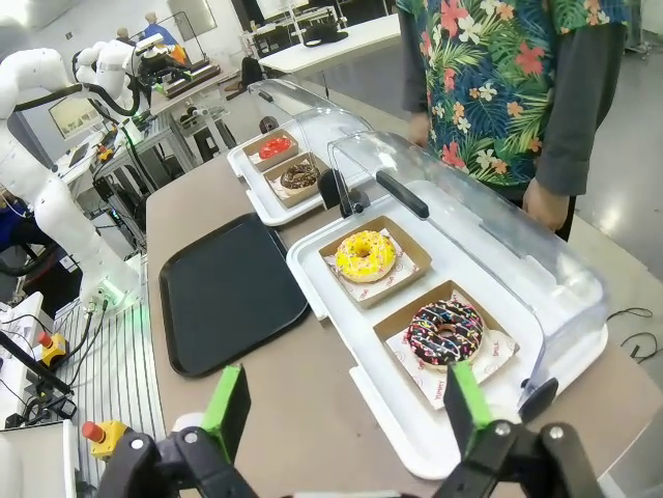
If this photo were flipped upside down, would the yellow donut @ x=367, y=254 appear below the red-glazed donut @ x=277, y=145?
No
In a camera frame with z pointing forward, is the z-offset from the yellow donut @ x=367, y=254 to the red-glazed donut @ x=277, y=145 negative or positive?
Positive
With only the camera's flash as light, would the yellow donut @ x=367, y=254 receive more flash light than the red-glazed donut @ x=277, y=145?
Yes
